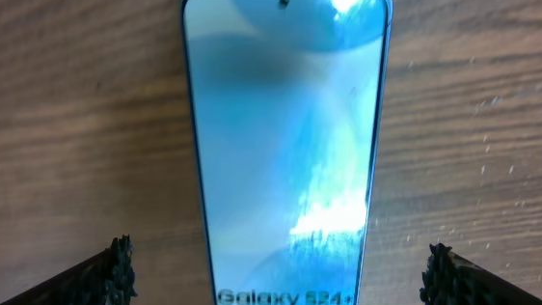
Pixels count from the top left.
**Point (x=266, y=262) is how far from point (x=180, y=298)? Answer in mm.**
61 mm

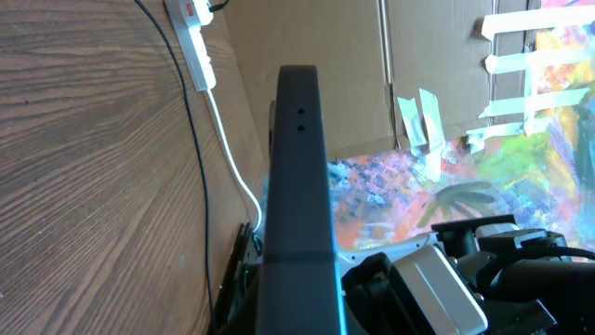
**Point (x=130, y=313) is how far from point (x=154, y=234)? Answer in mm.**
86 mm

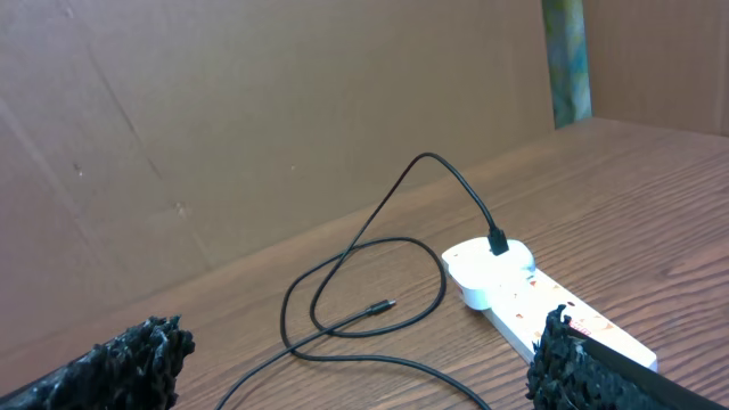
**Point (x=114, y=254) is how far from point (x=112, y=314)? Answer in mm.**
100 mm

